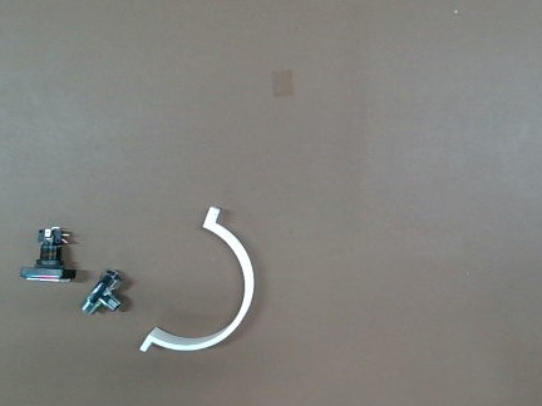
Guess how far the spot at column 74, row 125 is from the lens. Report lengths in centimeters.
It's roughly 60.9 cm from the lens.

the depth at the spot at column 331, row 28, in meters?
Roughly 0.575 m.

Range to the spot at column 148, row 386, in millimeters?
About 605 mm.

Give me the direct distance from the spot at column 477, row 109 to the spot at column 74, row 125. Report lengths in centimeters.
It's about 47.6 cm.

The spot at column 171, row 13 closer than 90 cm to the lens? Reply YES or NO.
YES

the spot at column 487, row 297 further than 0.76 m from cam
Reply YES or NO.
NO

